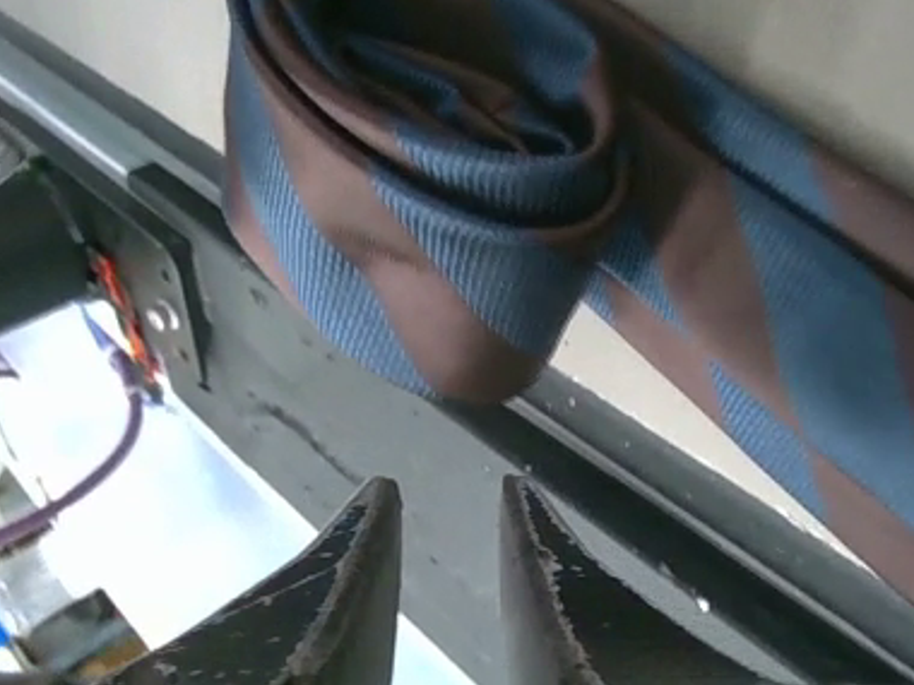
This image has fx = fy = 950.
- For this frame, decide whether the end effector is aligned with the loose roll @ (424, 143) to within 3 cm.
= Nope.
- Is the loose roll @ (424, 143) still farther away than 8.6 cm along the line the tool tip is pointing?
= Nope.
